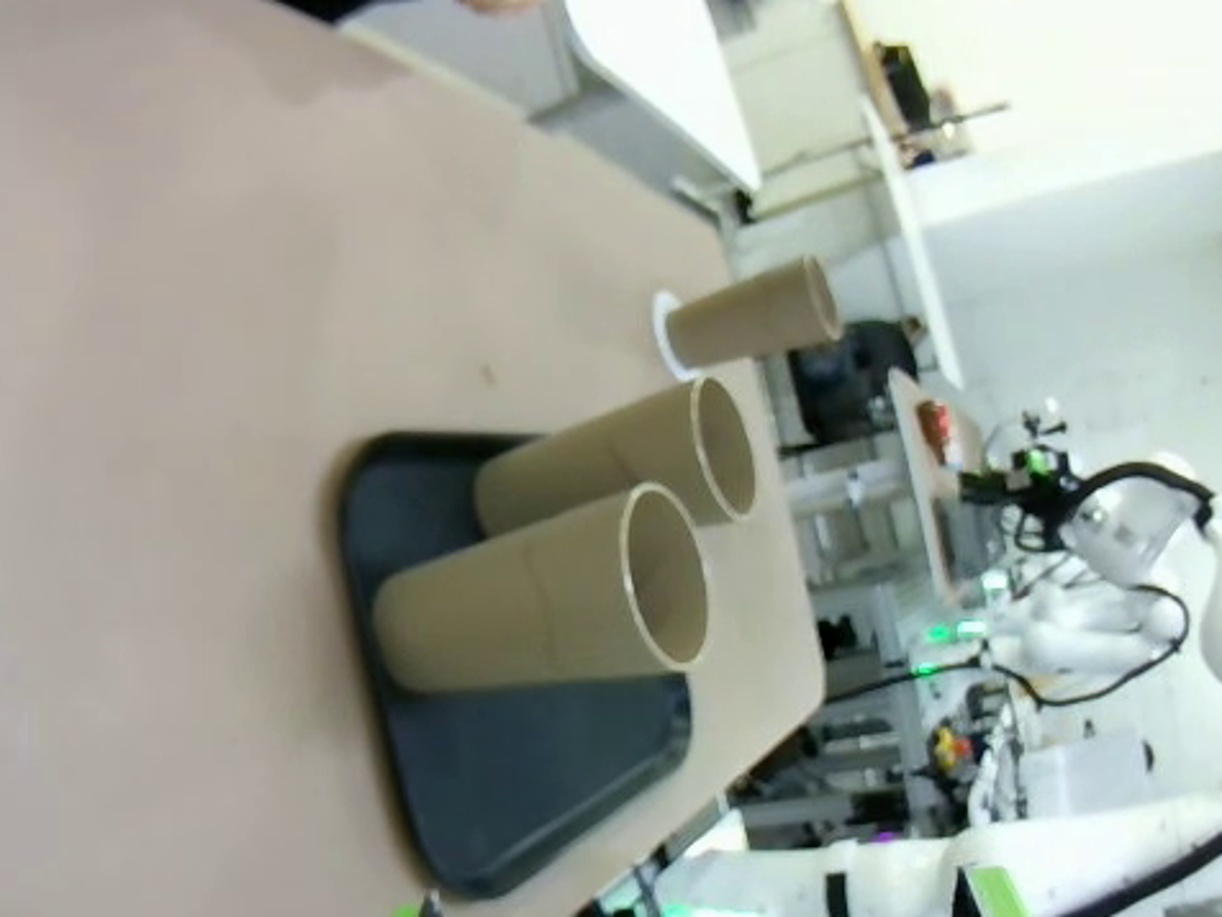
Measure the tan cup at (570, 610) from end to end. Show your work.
Physical span ~ 16.8 cm
Edges: (393, 676), (704, 562)
Span in pixels = sqrt((704 - 393)**2 + (676 - 562)**2) = 331 px
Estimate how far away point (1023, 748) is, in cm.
281.5
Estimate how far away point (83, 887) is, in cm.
29.8
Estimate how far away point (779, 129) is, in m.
4.135
